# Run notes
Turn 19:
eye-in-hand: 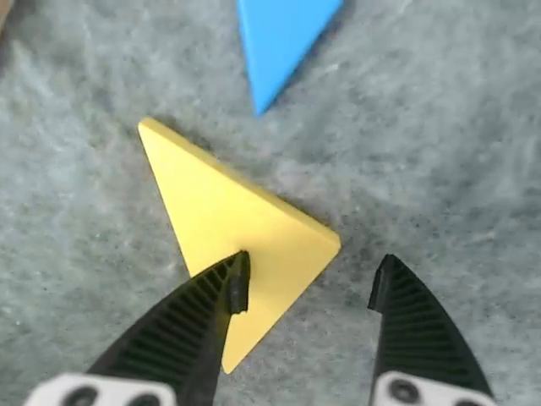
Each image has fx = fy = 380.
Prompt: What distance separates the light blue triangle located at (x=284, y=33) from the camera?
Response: 8.7 cm.

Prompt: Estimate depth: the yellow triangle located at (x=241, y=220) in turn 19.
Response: I'd estimate 11.1 cm.

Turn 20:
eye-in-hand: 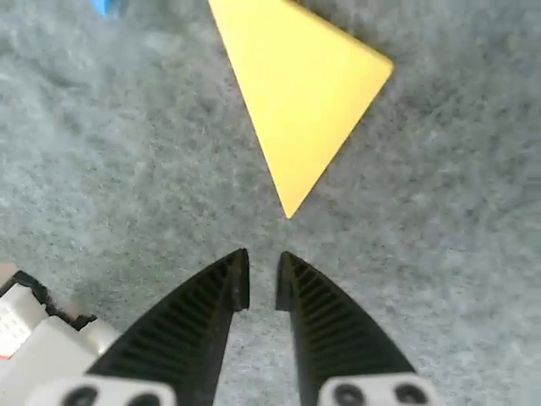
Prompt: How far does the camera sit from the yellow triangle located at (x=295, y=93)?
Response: Estimated at 13.2 cm.

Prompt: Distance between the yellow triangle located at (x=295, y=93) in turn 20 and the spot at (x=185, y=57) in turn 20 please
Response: Estimated: 4.3 cm.

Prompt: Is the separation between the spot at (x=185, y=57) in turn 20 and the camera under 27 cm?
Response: Yep.

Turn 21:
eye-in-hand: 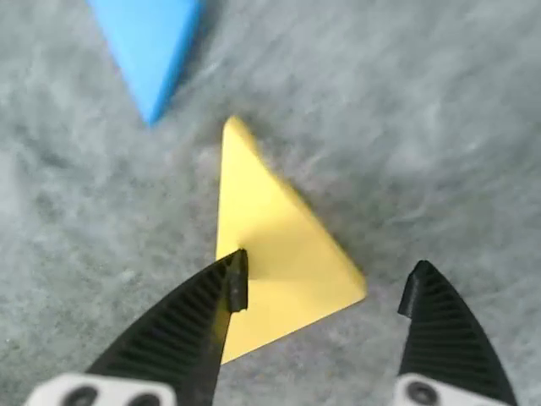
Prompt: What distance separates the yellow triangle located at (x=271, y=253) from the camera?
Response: 12.0 cm from the camera.

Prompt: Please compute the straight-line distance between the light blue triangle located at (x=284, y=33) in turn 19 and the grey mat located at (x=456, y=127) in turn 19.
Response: My estimate is 5.2 cm.

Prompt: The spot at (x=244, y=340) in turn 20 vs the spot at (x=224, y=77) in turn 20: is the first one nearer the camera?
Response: Nope.

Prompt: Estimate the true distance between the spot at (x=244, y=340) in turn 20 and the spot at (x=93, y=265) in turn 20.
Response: Around 9.4 cm, point to point.

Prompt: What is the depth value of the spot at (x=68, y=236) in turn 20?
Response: Depth: 19.9 cm.

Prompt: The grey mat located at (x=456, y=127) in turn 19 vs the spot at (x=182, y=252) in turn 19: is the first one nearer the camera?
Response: Yep.

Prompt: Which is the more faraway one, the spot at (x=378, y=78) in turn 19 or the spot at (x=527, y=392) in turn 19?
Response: The spot at (x=527, y=392) in turn 19 is further.

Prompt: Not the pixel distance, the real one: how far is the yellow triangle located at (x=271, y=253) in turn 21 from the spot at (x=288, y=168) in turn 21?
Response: About 2.7 cm apart.

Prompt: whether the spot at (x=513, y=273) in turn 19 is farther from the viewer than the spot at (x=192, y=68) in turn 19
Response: Yep.

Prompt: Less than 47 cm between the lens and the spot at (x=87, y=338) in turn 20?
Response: Yep.

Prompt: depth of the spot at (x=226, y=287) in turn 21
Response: 10.9 cm or so.

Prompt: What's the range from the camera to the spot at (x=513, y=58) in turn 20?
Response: 12.0 cm from the camera.

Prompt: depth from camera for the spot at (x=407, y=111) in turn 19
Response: It's about 10.1 cm away.

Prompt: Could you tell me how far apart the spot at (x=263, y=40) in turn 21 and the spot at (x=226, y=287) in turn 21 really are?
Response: ~6.7 cm

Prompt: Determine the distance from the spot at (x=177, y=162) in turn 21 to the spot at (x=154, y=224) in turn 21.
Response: Close to 2.5 cm.

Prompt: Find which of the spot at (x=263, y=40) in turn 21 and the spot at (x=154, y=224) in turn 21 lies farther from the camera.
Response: the spot at (x=154, y=224) in turn 21

